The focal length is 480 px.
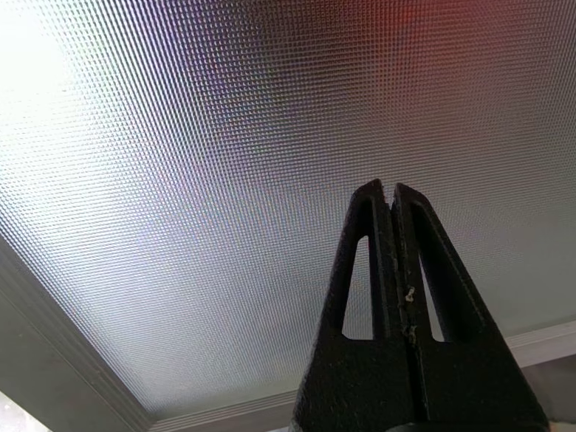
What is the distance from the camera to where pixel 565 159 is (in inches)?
10.99

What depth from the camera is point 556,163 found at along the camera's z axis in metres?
0.280

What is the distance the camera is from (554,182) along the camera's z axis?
0.290m

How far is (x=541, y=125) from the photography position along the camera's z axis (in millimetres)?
260

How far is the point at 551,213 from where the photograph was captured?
1.009 feet

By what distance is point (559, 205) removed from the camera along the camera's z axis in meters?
0.304

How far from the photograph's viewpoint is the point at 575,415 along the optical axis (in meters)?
0.527
